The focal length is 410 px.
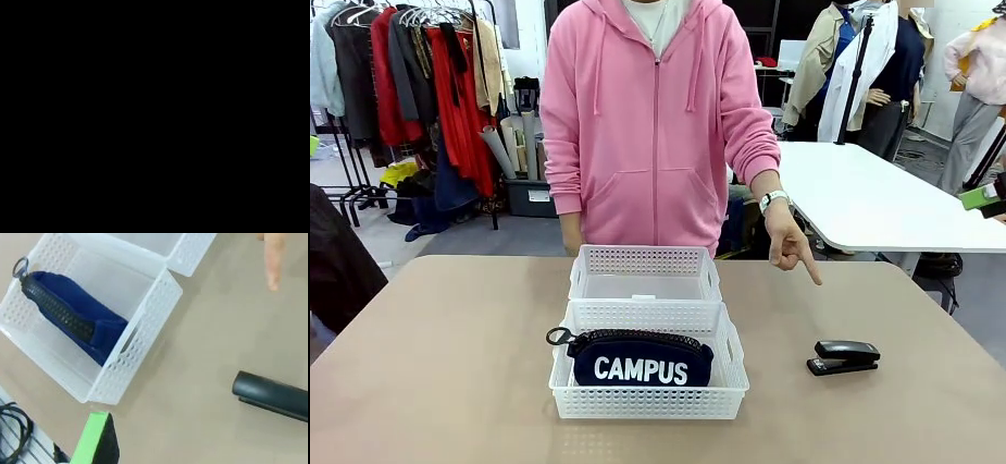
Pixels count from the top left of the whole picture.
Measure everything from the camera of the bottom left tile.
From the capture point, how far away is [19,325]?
72.2 cm

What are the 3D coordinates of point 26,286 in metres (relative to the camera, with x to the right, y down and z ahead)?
(-0.206, -0.094, 0.632)

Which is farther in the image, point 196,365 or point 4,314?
point 4,314

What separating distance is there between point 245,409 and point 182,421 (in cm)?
8.6

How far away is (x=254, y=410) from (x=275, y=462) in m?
0.069

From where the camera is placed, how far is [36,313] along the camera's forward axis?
2.410 feet

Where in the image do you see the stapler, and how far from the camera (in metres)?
(285, 400), 0.417 metres

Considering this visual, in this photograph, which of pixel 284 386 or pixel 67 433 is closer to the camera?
pixel 284 386

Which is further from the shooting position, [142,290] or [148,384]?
[142,290]

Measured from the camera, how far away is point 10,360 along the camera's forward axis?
29.38 inches

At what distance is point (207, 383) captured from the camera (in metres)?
0.522

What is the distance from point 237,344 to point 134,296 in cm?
19.3

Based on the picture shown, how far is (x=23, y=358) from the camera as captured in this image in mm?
728

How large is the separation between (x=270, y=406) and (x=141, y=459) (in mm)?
198

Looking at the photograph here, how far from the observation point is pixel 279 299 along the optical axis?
50.4 cm

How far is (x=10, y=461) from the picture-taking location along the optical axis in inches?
33.31

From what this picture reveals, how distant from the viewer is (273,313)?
0.502 meters

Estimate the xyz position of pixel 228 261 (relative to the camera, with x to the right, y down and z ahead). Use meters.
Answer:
(0.104, -0.122, 0.562)
